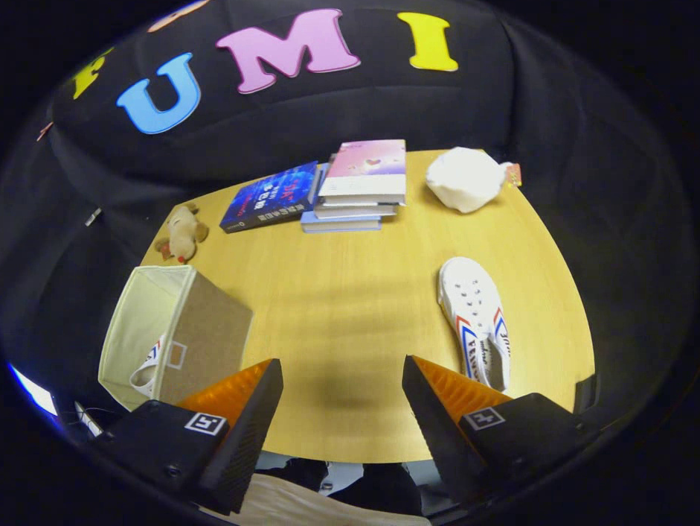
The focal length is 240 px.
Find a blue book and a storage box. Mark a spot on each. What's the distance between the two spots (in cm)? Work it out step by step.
Blue book: pixel (315, 225), depth ≈ 49.5 cm
Storage box: pixel (160, 311), depth ≈ 37.9 cm
Difference across the image ≈ 36.5 cm
Depth difference = 49.5 − 37.9 = 11.6 cm
Distance = √(difference across the image² + depth difference²) = √(36.5² + 11.6²) = 38.3 cm
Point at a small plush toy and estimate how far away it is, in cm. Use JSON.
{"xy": [186, 230], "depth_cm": 57.6}
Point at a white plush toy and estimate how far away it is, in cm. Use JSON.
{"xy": [464, 173], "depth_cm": 38.6}
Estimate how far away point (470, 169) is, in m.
0.383
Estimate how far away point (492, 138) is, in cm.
66.2
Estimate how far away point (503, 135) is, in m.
0.645
